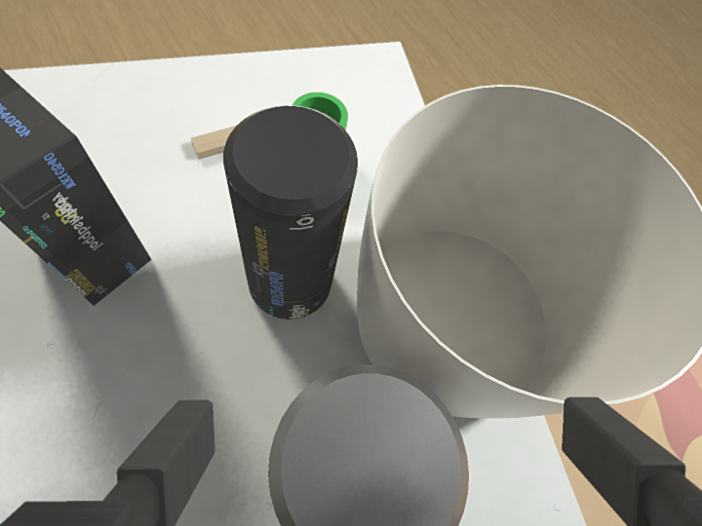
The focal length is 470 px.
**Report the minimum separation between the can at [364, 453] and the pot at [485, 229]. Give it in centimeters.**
1.2 cm

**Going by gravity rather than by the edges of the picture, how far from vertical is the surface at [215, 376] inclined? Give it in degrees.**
90 degrees

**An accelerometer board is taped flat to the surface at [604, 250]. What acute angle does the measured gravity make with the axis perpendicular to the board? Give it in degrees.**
85 degrees

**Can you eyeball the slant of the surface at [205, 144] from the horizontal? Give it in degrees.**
1 degree

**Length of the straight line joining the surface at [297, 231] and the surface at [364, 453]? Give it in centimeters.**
8.6 cm

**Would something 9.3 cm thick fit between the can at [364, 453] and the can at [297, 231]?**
no

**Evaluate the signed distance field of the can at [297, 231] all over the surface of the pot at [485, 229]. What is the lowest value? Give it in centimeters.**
0.7 cm

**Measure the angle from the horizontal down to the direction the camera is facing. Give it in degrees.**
64 degrees

